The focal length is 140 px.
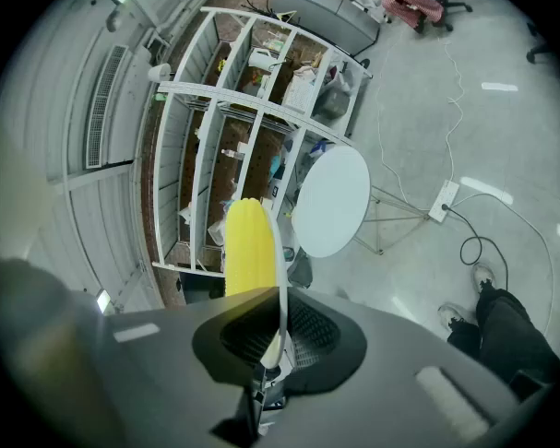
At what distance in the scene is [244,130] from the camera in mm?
1518

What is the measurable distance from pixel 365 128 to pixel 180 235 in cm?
276.7

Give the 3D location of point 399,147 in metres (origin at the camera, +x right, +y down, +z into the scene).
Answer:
(0.885, -0.568, 0.750)

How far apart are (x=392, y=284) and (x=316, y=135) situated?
1.809 m

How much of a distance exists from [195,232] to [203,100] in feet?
5.069

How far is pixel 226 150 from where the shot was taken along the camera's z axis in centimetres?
116.8

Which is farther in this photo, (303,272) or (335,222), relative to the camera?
(303,272)

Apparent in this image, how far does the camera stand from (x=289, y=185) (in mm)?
1885

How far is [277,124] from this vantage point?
1487mm

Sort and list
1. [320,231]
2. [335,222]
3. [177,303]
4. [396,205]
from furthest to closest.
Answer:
[177,303] → [396,205] → [320,231] → [335,222]

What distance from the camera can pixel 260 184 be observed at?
188.9 cm

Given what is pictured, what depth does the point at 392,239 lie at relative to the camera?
77.4 centimetres

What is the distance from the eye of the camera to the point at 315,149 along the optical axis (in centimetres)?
144.9

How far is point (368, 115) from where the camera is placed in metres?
1.024

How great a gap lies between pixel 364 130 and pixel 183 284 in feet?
10.383

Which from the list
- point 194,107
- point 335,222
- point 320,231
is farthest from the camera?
point 194,107

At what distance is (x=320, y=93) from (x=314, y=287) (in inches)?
86.41

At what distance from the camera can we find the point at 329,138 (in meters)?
1.191

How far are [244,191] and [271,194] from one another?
504 millimetres

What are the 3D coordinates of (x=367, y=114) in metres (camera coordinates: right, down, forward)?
(0.878, -1.102, 1.035)

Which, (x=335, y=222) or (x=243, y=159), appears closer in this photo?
(x=335, y=222)

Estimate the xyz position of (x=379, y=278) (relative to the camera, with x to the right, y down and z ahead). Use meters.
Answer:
(0.688, 0.387, 0.808)

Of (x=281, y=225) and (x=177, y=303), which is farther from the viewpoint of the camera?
(x=177, y=303)
